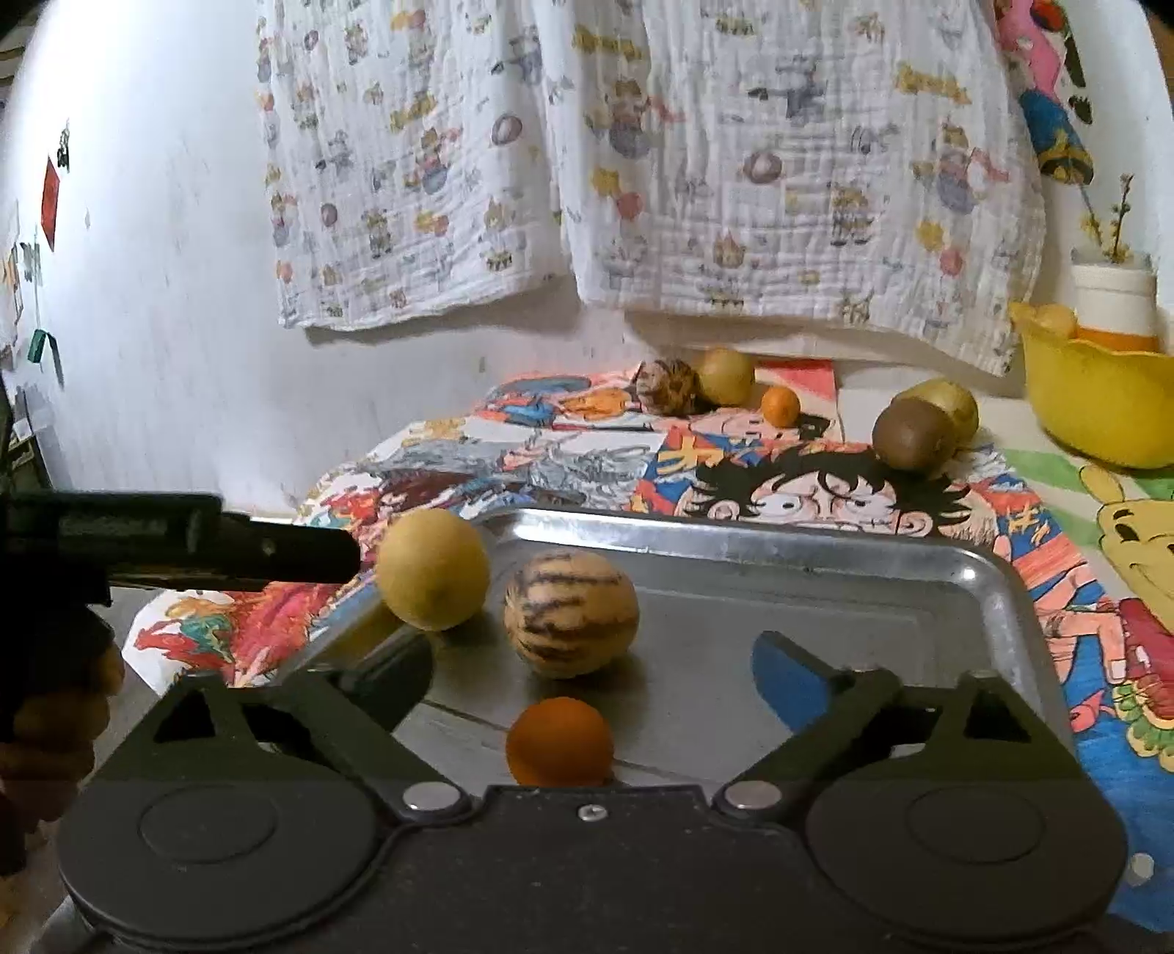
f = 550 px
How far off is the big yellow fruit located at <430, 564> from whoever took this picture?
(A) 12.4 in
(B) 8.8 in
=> B
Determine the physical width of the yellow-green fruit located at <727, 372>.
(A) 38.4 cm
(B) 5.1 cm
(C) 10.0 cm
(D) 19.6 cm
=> B
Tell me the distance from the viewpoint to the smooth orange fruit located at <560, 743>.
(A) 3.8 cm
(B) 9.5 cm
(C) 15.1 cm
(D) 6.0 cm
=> C
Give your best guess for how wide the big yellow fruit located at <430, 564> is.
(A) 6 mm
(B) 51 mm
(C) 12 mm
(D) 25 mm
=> B
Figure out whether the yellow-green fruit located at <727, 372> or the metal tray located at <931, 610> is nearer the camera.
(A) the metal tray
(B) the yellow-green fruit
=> A
